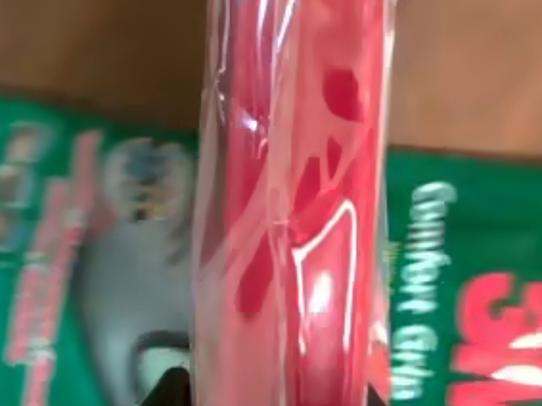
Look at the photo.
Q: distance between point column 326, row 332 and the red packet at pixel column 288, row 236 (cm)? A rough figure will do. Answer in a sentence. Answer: The distance from point column 326, row 332 to the red packet at pixel column 288, row 236 is 1 centimeter.
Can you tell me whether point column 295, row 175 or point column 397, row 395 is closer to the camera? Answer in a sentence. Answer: Weighing point column 295, row 175 against point column 397, row 395 for camera distance, the nearer is point column 295, row 175.
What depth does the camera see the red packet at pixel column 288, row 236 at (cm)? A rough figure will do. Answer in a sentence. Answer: The camera is separated from the red packet at pixel column 288, row 236 by 7 centimeters.
